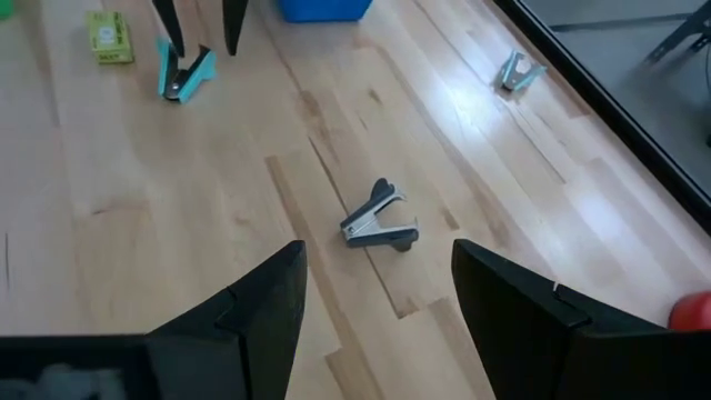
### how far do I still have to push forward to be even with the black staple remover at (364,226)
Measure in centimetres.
14.7 centimetres

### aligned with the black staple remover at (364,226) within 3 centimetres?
nope

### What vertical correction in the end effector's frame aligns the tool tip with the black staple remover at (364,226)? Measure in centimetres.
5.6 centimetres down

